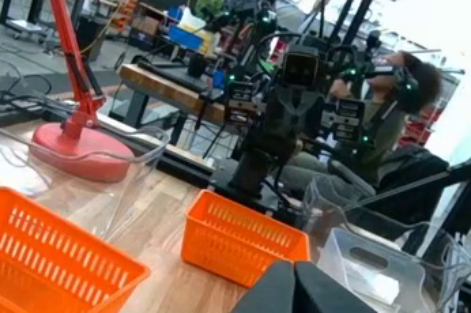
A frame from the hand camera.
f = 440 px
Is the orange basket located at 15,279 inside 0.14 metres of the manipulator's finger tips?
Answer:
Nope
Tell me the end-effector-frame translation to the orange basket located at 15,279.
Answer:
Left: 0.223 metres / down: 0.135 metres / forward: 0.240 metres
